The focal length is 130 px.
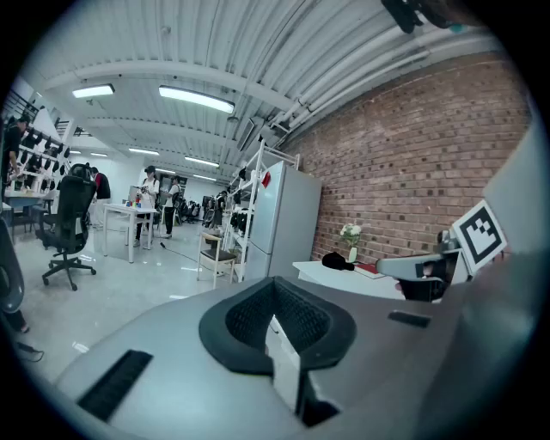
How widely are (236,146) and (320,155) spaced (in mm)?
2579

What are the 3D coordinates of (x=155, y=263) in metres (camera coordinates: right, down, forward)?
(-1.747, 0.679, 1.482)

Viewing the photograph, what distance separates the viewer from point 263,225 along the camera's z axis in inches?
49.24

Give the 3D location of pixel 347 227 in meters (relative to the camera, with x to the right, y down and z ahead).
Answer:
(0.609, 0.078, 0.984)

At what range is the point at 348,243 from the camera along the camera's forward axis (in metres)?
1.057

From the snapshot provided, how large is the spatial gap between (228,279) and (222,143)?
3181 mm

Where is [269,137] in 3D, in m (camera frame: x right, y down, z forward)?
(-0.080, -1.557, 2.293)

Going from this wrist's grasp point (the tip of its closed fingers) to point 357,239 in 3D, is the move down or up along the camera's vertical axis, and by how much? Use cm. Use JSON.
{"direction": "down", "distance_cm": 12.2}

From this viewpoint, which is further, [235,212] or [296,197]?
[235,212]

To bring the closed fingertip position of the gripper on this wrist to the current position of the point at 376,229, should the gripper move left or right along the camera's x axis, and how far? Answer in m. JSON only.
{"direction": "right", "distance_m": 0.795}

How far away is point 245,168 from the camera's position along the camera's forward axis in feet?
7.112

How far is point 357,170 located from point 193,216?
4.327 meters

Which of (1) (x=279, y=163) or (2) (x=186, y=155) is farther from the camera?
(2) (x=186, y=155)

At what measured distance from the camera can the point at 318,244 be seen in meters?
1.370

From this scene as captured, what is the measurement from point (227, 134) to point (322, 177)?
2687mm

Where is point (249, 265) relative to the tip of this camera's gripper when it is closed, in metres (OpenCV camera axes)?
(-0.284, 0.494, 1.329)

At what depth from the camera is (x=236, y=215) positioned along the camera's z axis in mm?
2103

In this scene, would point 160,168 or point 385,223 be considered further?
point 160,168

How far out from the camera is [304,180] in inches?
48.80

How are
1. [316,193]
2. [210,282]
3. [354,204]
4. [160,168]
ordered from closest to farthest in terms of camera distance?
[354,204], [316,193], [210,282], [160,168]

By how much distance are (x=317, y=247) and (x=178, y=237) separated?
11.087 ft

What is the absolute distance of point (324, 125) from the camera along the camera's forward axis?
148.8 centimetres

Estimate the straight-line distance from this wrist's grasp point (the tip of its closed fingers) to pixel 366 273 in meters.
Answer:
0.829

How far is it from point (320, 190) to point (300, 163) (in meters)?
0.757

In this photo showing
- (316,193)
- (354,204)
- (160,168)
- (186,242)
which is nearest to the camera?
(354,204)

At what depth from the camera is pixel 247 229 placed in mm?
1534

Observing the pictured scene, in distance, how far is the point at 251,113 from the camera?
204.4cm
